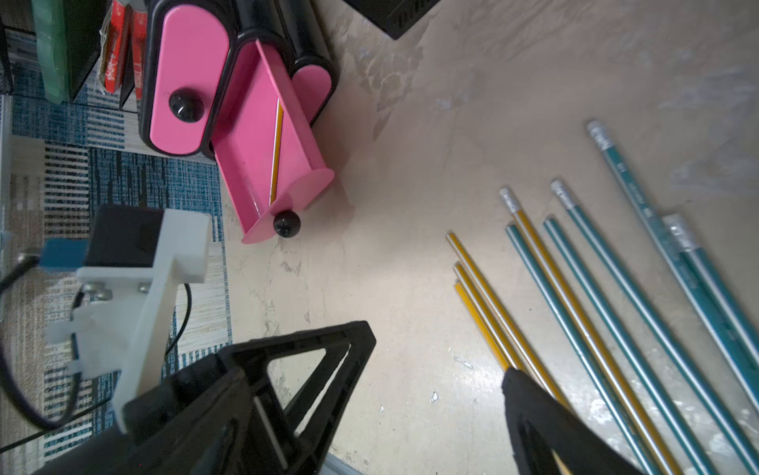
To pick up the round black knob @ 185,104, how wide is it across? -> About 30 mm.
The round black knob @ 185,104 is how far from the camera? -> About 276 mm.
